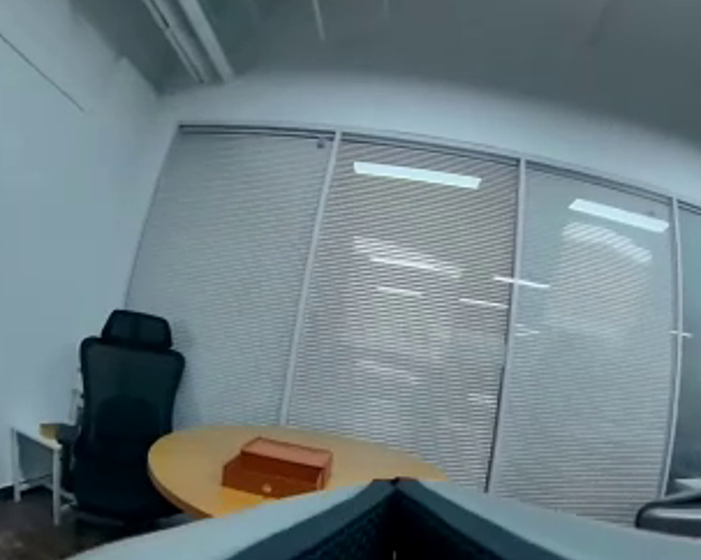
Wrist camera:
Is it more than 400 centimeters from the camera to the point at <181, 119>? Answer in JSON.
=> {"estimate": false}
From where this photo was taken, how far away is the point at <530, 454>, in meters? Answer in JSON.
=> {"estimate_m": 1.544}
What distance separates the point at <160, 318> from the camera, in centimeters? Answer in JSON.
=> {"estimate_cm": 180.1}
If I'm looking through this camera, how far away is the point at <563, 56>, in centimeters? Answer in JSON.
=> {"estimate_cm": 205.3}
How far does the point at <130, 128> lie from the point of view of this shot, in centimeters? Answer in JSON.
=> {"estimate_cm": 213.7}
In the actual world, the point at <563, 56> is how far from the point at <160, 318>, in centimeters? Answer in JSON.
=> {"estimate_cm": 314.3}
